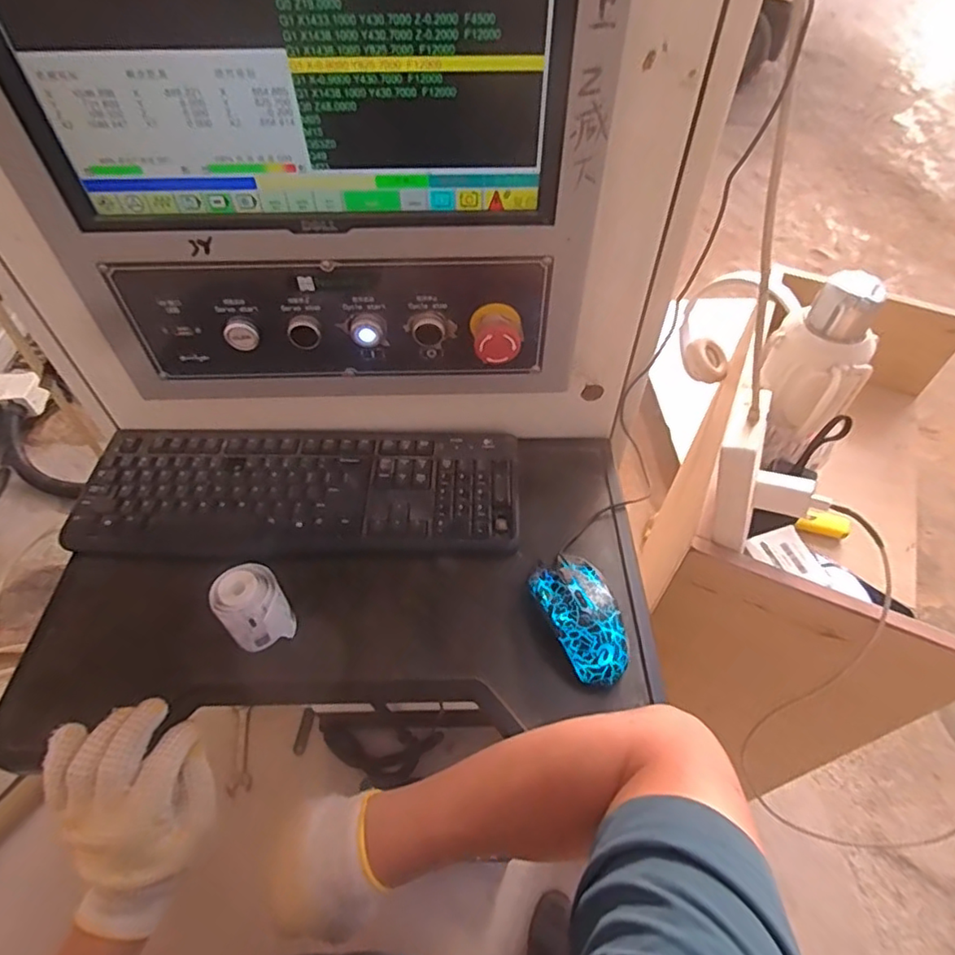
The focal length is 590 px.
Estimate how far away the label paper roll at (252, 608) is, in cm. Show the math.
Edge pixels: (230, 568), (271, 646)
Real size ≈ 7.5 cm
Apparent size = √((271 − 230)² + (646 − 568)²) = 88 px
Depth = focal length × real size ÷ apparent size = 590 × 7.5 ÷ 88 = 50.3 cm
